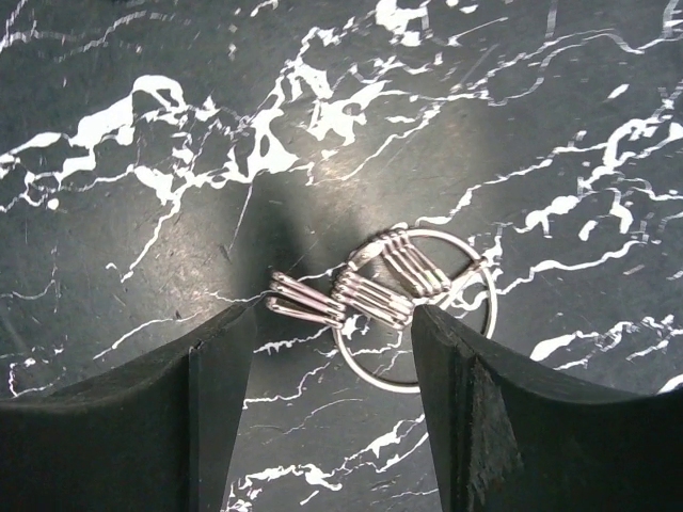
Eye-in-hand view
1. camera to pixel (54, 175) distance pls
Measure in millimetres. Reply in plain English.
179 millimetres from the camera.
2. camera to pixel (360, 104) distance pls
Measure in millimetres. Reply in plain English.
190 millimetres from the camera.
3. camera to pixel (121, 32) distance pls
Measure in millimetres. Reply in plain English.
174 millimetres from the camera.
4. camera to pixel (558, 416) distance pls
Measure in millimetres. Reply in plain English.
60 millimetres from the camera.
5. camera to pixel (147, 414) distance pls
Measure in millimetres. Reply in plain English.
70 millimetres from the camera.
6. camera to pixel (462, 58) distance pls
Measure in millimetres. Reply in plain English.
193 millimetres from the camera.
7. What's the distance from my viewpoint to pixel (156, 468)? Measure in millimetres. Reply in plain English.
I'd estimate 73 millimetres.
